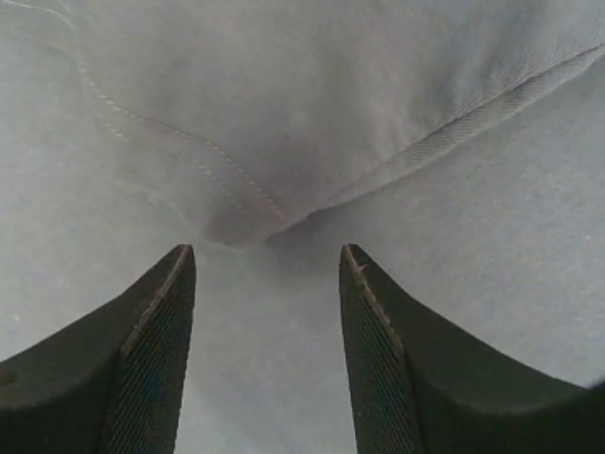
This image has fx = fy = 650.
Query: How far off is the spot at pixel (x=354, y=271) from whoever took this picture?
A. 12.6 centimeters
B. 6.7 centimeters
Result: A. 12.6 centimeters
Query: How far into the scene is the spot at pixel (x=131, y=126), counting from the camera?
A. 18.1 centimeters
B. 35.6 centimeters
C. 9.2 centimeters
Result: A. 18.1 centimeters
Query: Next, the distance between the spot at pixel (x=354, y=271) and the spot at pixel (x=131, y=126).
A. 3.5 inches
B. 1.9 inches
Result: A. 3.5 inches
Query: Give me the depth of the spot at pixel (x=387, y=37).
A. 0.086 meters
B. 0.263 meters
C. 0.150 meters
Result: C. 0.150 meters
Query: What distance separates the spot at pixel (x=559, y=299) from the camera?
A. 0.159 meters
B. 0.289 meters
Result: A. 0.159 meters
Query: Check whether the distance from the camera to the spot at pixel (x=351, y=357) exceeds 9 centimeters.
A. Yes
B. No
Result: A. Yes
